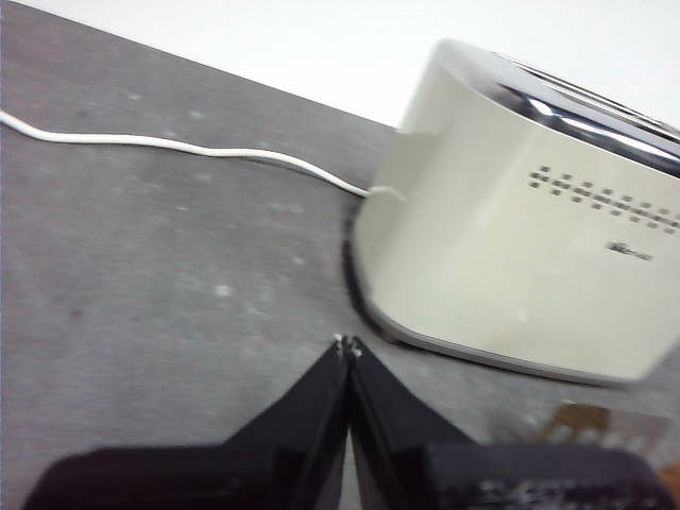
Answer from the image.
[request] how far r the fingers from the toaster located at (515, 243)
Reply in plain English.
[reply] The toaster located at (515, 243) is 17.5 cm away.
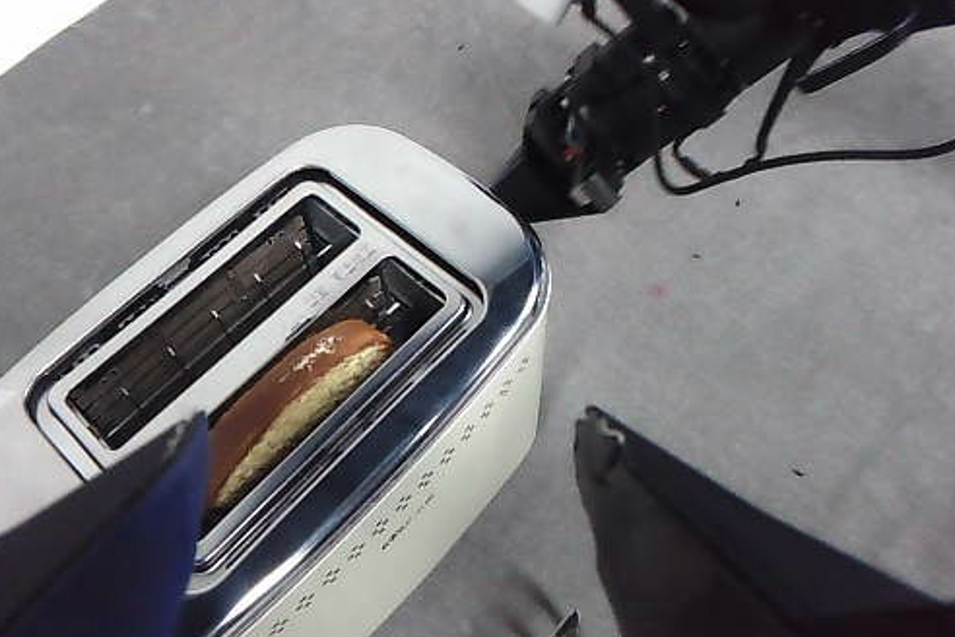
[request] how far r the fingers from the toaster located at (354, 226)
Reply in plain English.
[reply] The toaster located at (354, 226) is 27.3 cm away.
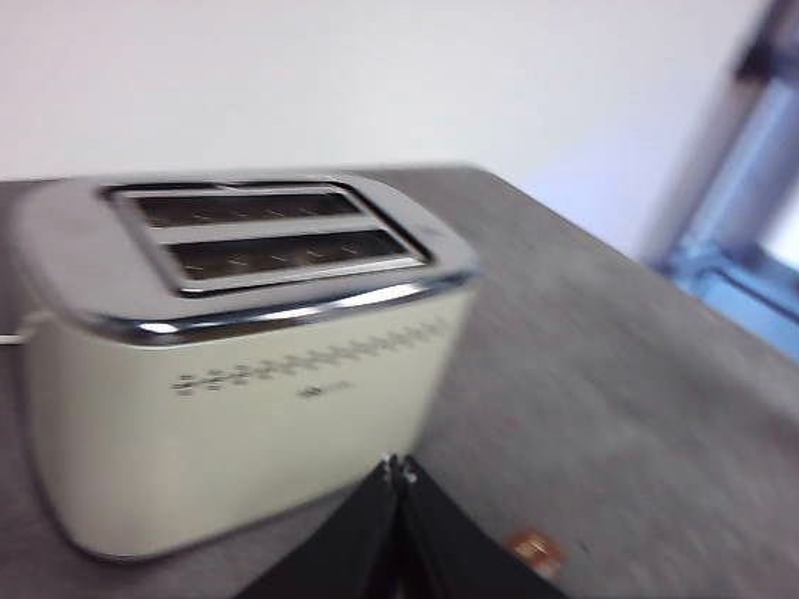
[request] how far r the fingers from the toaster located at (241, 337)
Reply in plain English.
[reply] The toaster located at (241, 337) is 18.6 cm away.
